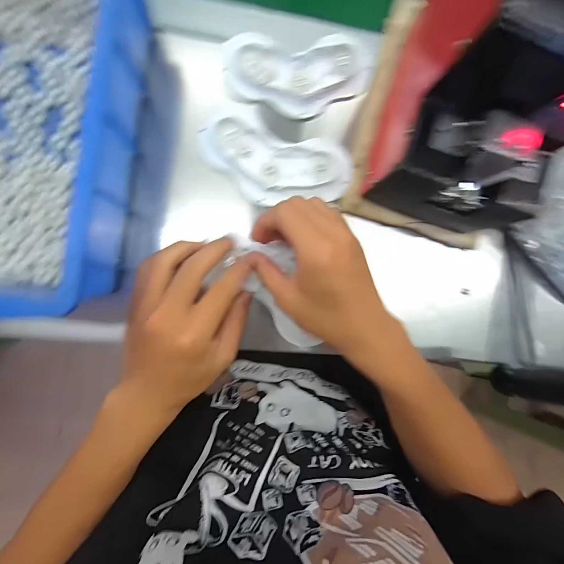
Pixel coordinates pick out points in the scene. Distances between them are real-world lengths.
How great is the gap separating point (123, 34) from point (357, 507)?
0.425 m

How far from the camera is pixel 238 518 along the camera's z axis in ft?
0.741

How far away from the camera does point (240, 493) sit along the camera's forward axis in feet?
0.798

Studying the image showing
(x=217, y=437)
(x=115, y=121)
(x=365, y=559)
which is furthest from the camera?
(x=217, y=437)

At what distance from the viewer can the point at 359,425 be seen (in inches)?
12.55

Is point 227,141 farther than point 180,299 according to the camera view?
Yes

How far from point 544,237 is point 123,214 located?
42.4 cm

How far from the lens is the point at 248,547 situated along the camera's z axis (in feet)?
0.655

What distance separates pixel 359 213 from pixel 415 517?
26.6 centimetres

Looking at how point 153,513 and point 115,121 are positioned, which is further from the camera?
point 153,513

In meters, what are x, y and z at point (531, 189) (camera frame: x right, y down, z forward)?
(0.195, -0.072, 0.220)

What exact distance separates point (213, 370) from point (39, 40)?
12.57 inches

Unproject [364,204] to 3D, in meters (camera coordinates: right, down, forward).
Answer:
(0.083, -0.078, 0.283)

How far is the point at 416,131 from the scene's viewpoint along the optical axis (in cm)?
21.1

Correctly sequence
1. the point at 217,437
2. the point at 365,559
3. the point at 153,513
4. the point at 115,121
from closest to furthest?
1. the point at 365,559
2. the point at 115,121
3. the point at 153,513
4. the point at 217,437

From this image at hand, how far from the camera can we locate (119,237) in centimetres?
25.3

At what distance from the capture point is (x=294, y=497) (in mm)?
241

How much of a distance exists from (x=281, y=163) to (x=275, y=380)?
0.236 meters

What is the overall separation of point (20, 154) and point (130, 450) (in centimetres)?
27.4

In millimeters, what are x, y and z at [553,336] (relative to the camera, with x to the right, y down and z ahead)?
(431, 87, 445)

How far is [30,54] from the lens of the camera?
24.0cm

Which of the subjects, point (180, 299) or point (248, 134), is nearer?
point (180, 299)

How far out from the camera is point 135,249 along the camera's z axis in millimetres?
290
